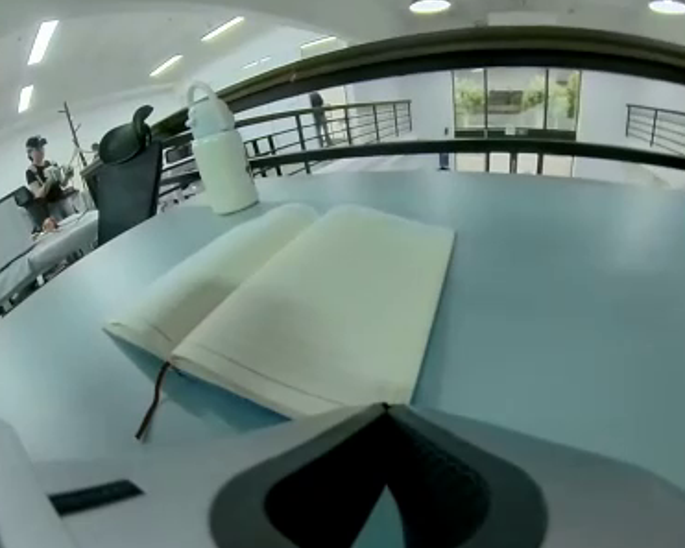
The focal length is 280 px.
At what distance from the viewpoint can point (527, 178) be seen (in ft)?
1.248

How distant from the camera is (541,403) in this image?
103 mm

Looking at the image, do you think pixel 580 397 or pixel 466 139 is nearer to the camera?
pixel 580 397

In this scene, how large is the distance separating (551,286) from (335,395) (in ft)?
0.541

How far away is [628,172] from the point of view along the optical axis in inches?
128.32

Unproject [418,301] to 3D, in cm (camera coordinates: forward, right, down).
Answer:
(17.4, 4.8, 1.8)

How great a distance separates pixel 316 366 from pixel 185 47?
263.65 inches

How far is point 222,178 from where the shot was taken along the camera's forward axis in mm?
437

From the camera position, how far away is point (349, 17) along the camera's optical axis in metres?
3.475

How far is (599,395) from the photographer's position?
0.309ft

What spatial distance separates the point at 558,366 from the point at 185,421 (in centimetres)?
20.2

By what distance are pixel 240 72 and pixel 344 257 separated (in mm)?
6439

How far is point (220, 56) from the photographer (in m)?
4.539

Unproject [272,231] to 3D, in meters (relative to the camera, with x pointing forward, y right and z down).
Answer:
(0.291, -0.074, -0.044)

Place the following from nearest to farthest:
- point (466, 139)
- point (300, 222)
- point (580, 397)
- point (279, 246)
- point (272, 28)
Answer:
1. point (580, 397)
2. point (279, 246)
3. point (300, 222)
4. point (466, 139)
5. point (272, 28)

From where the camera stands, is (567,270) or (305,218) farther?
(305,218)

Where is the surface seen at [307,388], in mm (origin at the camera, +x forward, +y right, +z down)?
(133, -18, 56)

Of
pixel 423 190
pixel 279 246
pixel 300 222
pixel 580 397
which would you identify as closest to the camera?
pixel 580 397

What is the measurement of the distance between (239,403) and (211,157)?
1.338ft

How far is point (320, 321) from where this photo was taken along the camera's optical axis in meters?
0.169

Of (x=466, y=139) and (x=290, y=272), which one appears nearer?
(x=290, y=272)

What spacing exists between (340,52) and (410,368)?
0.666 m

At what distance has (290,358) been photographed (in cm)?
14.8
